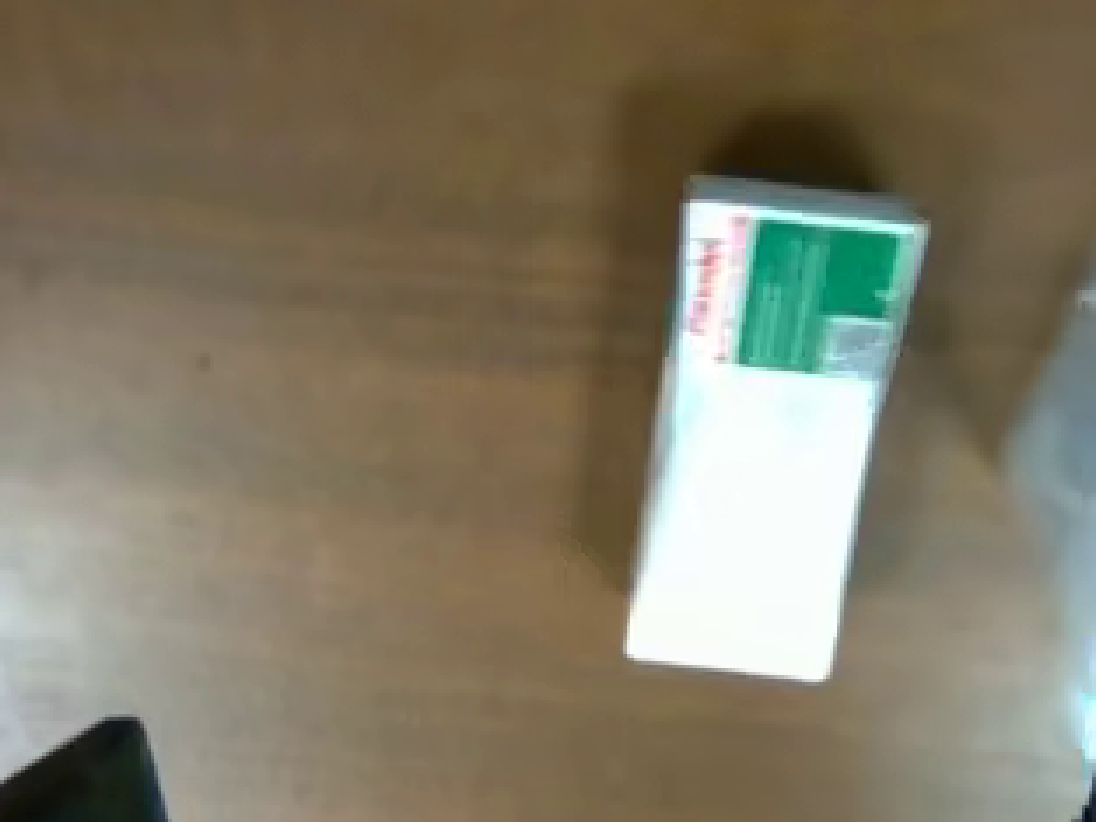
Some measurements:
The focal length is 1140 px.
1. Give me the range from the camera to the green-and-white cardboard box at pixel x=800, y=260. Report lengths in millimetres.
240 mm
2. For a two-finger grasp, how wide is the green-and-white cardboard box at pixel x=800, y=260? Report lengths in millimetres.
47 mm
